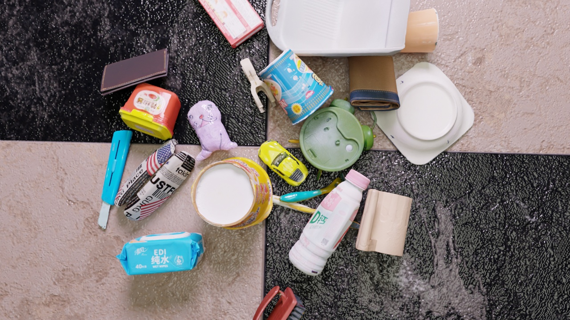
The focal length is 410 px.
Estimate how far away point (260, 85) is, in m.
0.73
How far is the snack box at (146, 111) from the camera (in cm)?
74.8
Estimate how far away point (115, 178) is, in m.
0.76
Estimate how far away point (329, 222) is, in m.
0.69
